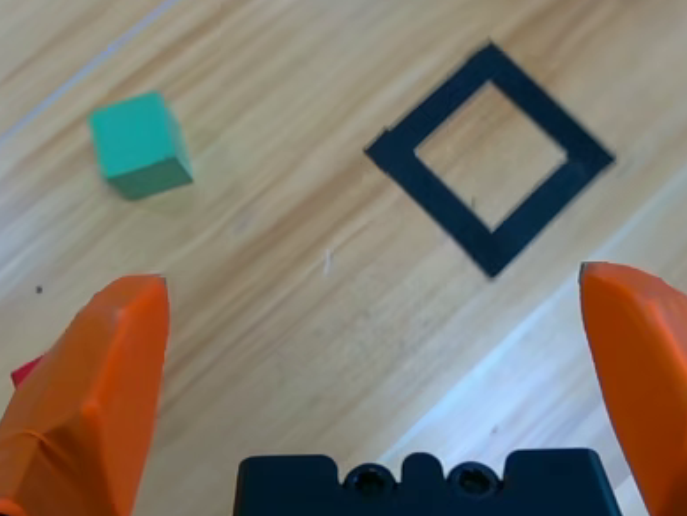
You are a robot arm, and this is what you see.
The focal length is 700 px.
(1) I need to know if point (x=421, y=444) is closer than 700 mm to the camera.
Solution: Yes
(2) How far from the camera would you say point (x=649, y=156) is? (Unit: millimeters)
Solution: Approximately 391 mm.
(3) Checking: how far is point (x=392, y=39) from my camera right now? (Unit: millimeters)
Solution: 412 mm, roughly.
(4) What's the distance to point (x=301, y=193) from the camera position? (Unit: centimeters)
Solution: Approximately 39.4 cm.
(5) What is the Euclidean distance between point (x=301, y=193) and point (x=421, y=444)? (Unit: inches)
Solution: It comes to 6.0 in.
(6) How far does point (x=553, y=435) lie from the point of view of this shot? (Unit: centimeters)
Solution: The camera is 36.0 cm from point (x=553, y=435).
